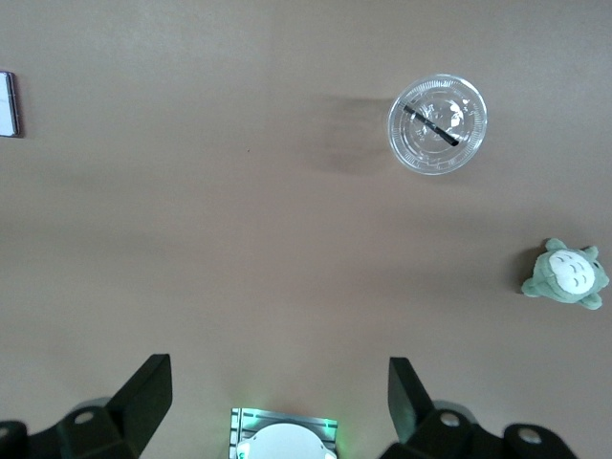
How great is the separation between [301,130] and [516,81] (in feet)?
0.958

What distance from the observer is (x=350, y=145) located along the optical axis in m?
0.520

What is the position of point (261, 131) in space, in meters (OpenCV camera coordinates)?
(-0.066, -0.140, 0.519)

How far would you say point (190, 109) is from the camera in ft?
1.686

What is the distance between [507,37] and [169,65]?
443 mm

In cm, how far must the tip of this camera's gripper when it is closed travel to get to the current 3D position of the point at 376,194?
40.9

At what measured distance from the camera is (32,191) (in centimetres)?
56.3

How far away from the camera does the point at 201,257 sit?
587 mm

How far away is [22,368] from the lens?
67.5 cm

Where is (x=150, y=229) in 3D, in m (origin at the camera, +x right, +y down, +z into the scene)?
(-0.246, -0.003, 0.575)

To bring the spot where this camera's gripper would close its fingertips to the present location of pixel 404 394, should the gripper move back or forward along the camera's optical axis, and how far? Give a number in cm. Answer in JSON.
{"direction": "back", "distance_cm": 4.3}

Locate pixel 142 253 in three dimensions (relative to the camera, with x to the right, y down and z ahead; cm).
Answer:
(-26.4, 3.7, 58.9)

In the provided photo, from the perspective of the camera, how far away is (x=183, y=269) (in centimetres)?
59.5

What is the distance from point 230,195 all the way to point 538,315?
1.718ft

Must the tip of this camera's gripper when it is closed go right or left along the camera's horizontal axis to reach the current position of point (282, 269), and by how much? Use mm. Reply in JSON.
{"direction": "left", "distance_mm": 30}

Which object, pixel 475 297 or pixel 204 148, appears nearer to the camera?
pixel 204 148

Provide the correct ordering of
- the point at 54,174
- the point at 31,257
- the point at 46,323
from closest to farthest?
the point at 54,174, the point at 31,257, the point at 46,323

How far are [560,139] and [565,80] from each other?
75 mm

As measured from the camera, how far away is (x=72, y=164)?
21.52 inches

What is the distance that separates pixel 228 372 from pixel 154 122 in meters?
0.434

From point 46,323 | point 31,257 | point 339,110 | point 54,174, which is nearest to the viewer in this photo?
point 339,110

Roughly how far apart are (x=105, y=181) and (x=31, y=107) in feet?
0.457

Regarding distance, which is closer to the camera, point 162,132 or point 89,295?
point 162,132

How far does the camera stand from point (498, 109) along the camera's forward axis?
0.496 metres

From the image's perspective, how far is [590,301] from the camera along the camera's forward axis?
0.527 metres

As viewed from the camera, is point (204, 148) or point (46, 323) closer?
point (204, 148)

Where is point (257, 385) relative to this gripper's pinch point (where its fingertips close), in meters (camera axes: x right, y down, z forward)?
(-0.080, 0.219, 0.499)
